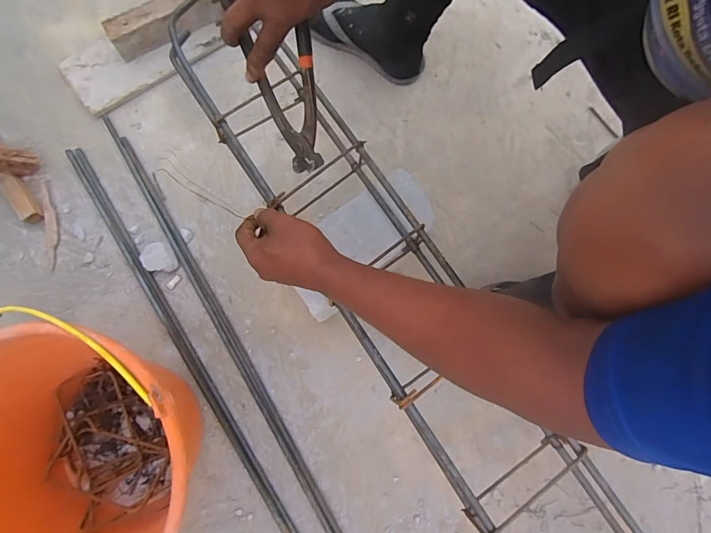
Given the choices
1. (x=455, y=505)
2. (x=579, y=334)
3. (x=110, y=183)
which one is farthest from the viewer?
(x=110, y=183)

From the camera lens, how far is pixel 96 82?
0.718 m

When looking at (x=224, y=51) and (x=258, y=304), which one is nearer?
(x=258, y=304)

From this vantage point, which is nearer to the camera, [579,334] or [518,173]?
[579,334]

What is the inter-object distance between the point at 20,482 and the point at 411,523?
53.8 cm

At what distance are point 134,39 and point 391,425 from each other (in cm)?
80.3

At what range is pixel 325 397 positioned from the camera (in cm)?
64.9

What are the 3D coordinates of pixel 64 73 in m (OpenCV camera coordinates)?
(-0.522, -0.347, 0.713)

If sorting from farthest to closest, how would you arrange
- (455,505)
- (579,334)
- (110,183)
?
(110,183)
(455,505)
(579,334)

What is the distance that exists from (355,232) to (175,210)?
34.6 centimetres

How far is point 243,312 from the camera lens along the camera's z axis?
2.202 ft

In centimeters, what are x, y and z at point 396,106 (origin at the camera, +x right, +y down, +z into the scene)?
(7.8, -30.5, 76.4)

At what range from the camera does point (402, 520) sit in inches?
24.11

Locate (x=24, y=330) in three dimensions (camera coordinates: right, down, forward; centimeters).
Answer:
(-36.2, 7.0, 43.2)

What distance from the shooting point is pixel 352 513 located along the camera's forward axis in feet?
1.997

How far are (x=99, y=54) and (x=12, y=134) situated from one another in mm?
210

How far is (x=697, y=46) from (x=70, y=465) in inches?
32.91

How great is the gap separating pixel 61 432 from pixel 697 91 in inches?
32.47

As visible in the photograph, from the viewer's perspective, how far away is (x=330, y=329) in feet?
2.166

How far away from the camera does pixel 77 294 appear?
2.172 feet

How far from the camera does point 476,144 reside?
0.766 meters

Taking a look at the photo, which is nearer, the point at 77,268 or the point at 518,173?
the point at 77,268

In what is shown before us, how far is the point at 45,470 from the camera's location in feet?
1.765
